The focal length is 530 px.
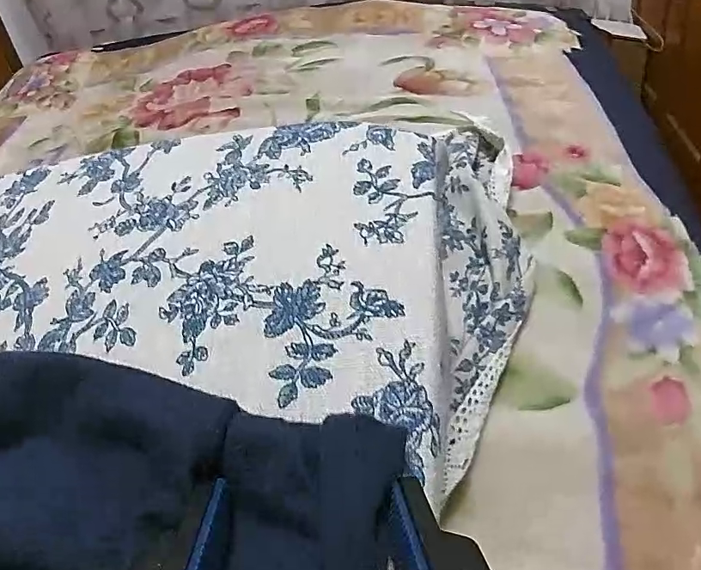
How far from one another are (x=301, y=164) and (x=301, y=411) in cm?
12.8

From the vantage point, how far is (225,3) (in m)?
1.752

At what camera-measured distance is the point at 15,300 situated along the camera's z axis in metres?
0.207

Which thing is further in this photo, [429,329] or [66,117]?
[66,117]

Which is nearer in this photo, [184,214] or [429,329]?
[429,329]

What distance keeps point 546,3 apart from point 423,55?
0.991 m

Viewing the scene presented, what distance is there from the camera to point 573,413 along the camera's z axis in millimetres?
419

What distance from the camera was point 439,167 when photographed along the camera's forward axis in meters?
0.241

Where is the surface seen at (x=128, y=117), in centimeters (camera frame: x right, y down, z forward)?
(-41.7, -33.5, 94.0)

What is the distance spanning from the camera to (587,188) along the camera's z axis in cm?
62.8

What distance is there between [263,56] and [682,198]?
821mm

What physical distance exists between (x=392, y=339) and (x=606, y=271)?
1.467 ft

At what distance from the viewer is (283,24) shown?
1.128 m

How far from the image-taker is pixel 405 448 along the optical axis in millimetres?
126

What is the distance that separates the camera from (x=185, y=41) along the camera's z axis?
1.173 meters

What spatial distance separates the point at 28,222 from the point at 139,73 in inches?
40.32

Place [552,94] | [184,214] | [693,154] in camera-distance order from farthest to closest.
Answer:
[693,154] → [552,94] → [184,214]

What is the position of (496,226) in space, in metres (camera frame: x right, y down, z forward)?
(0.143, -0.059, 0.514)

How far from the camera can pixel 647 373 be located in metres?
0.438

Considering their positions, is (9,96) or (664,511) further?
(9,96)

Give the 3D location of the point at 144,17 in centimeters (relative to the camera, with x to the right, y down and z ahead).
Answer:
(-76.3, -106.6, 179.5)

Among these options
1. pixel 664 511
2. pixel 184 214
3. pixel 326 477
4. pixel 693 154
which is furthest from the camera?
pixel 693 154

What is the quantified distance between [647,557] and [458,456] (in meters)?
0.176
